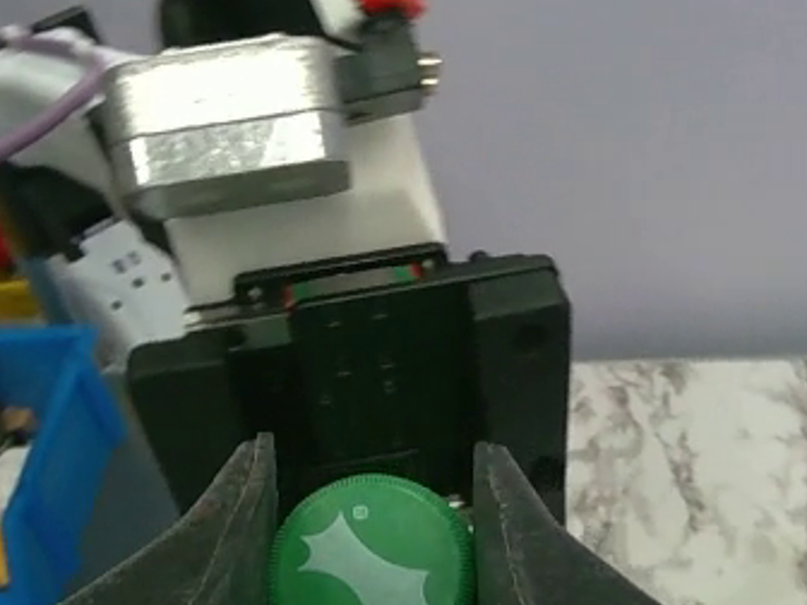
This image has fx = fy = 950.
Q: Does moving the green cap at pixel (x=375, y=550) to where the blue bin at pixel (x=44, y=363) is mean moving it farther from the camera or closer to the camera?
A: Farther
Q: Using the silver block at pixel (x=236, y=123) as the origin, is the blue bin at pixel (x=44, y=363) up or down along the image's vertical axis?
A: Down
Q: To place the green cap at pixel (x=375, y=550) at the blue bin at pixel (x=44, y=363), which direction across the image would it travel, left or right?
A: Left
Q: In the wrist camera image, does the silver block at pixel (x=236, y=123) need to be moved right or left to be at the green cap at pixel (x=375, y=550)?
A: Right
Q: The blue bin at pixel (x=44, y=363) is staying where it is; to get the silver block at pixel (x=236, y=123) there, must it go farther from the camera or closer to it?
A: Farther
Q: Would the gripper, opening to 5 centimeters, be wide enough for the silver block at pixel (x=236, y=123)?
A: Yes
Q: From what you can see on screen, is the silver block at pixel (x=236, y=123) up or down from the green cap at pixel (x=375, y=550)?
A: Up
